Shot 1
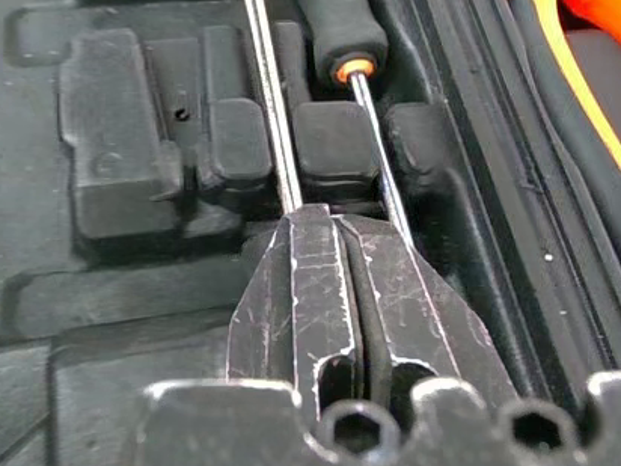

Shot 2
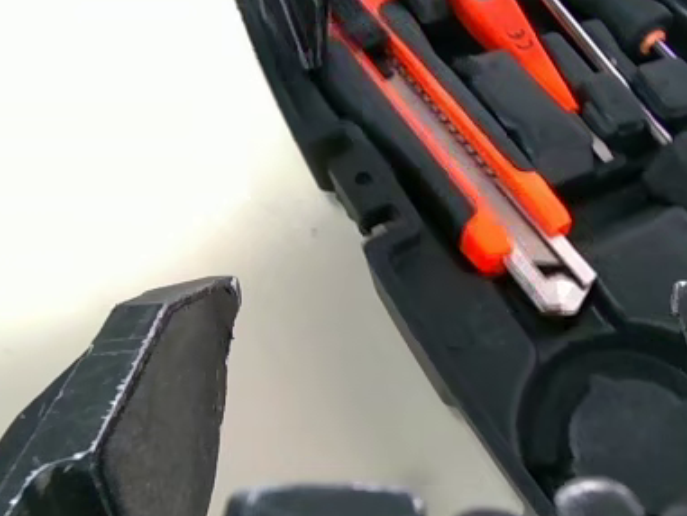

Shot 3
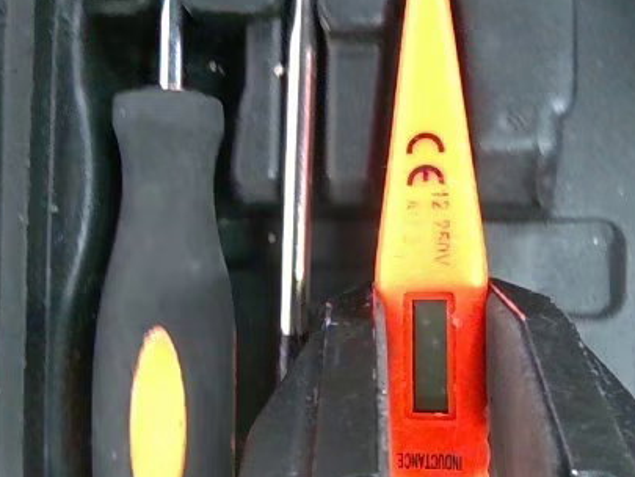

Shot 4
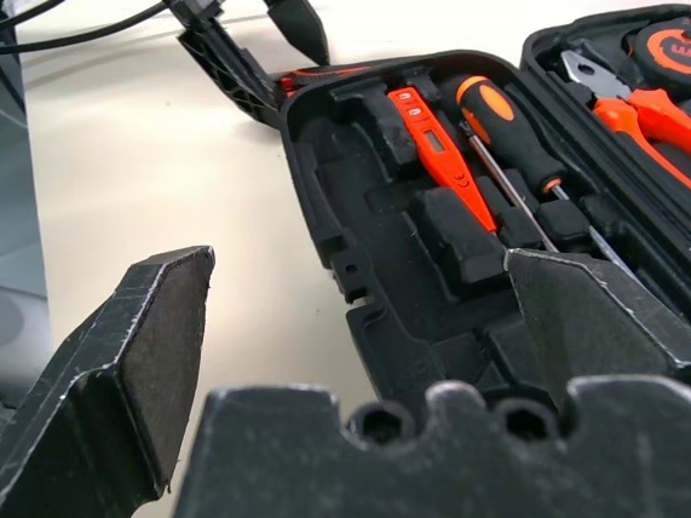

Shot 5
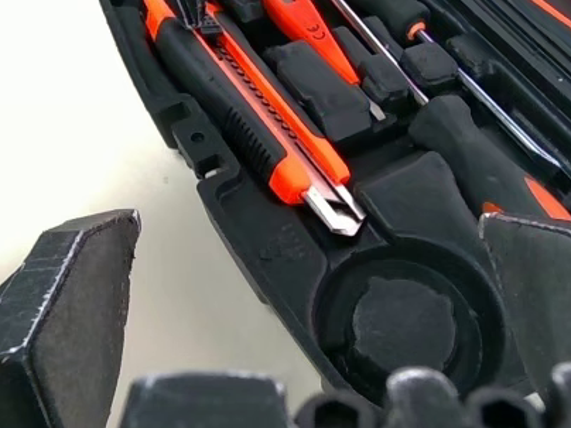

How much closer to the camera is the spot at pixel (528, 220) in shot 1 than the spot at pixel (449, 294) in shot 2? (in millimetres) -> 53 millimetres.
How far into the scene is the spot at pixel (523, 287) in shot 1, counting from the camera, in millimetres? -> Around 120 millimetres.
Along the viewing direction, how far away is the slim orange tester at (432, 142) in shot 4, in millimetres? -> Around 247 millimetres.
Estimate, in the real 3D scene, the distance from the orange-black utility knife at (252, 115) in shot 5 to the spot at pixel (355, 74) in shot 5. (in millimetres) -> Around 52 millimetres.
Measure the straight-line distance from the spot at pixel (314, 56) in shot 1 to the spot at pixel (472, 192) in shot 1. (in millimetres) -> Around 51 millimetres.
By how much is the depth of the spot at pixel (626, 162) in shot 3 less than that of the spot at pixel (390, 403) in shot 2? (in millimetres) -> 79 millimetres.
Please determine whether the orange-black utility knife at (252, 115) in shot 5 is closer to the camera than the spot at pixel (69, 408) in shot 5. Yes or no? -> No.
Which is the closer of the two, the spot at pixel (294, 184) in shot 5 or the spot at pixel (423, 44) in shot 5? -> The spot at pixel (294, 184) in shot 5.
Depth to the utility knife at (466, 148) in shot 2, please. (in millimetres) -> Around 199 millimetres.
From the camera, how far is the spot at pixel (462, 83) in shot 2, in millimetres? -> Around 210 millimetres.
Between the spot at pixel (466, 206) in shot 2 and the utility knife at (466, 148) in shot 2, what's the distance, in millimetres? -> Around 22 millimetres.
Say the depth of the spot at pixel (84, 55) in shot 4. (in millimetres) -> Around 339 millimetres.
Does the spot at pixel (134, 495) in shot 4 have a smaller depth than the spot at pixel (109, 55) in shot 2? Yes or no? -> Yes.
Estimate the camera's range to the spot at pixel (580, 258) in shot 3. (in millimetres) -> Around 113 millimetres.
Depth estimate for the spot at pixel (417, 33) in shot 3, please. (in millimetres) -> Around 100 millimetres.
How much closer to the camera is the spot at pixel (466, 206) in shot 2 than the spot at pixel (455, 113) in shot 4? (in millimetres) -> 87 millimetres.
